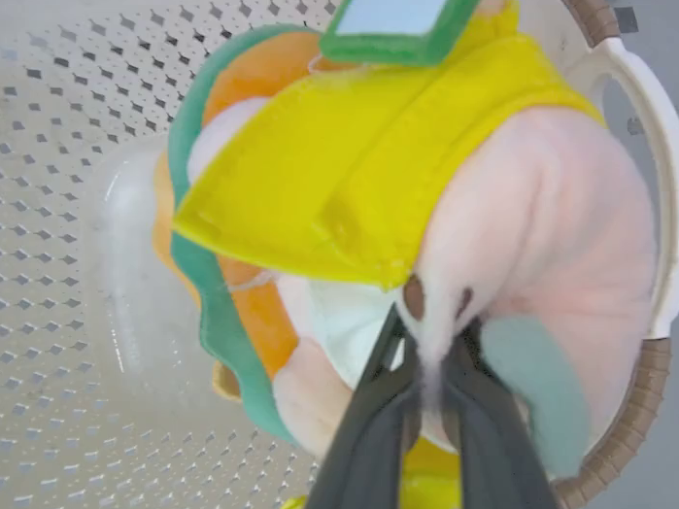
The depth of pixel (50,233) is 28.7cm.
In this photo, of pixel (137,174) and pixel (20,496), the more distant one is pixel (137,174).
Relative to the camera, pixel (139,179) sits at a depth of 33.3cm.
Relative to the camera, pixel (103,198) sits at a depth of 32.2cm.
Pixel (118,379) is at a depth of 30.6cm.
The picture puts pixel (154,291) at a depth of 33.1cm.
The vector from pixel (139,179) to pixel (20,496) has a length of 19.2cm.
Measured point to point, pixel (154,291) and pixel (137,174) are 7.5cm apart.
